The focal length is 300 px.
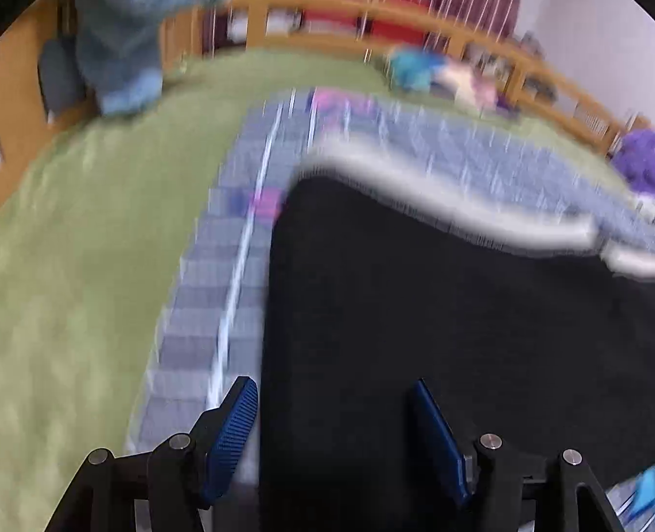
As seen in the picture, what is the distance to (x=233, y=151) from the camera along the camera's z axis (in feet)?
0.941

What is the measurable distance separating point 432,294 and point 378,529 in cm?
12.0

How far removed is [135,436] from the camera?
0.343ft

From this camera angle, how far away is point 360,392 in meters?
0.117

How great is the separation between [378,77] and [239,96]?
40.7 cm

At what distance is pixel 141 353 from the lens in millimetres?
137

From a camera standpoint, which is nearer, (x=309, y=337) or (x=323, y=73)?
(x=309, y=337)

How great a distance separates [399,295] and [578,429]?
13.8cm

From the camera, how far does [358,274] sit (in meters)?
0.158

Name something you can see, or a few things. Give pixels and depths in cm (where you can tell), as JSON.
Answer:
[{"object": "blue checked blanket", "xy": [223, 279], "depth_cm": 17.9}, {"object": "green bedspread", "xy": [57, 259]}]

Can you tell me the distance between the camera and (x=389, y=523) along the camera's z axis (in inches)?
3.14

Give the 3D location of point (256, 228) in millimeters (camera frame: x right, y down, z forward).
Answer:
(-52, -28, 215)

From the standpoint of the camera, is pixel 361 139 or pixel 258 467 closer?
pixel 258 467

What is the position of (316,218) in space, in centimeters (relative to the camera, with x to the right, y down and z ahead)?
(-0.7, -2.9, 18.3)

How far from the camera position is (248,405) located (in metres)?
0.104

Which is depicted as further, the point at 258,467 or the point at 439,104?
the point at 439,104

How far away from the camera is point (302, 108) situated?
1.354ft

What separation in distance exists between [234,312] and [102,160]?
31.7 cm
